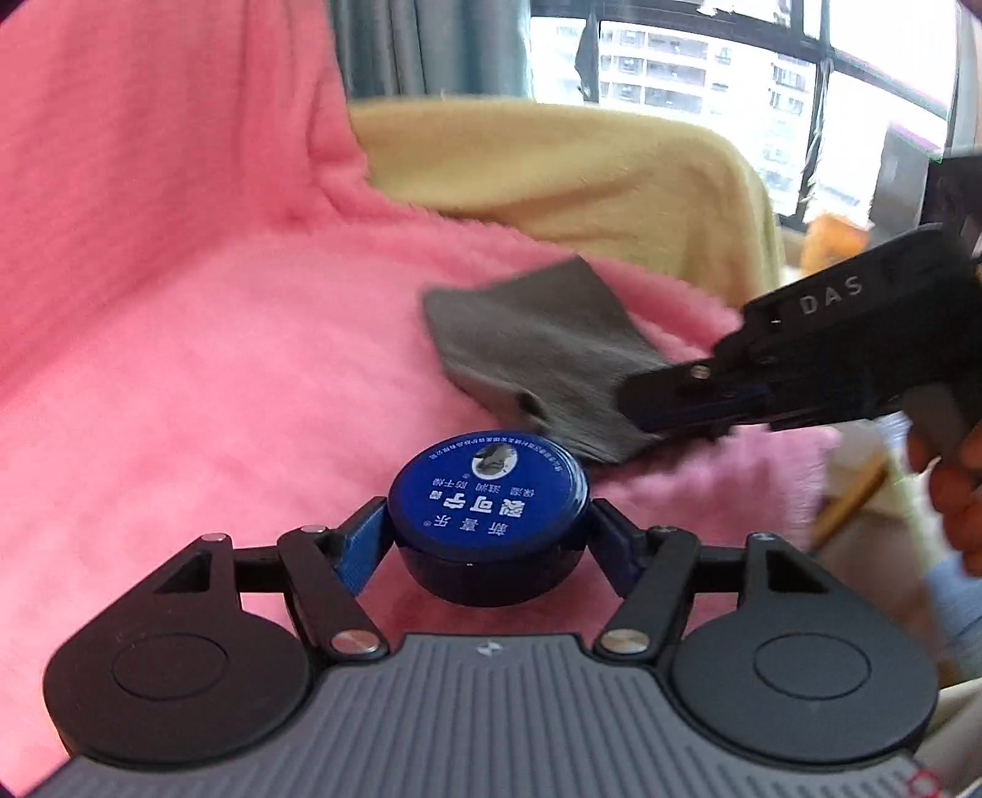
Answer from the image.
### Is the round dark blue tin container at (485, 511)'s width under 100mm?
Yes.

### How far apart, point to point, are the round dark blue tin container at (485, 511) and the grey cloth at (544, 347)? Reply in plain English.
roughly 140mm

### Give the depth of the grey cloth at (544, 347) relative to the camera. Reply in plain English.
It's roughly 245mm from the lens.

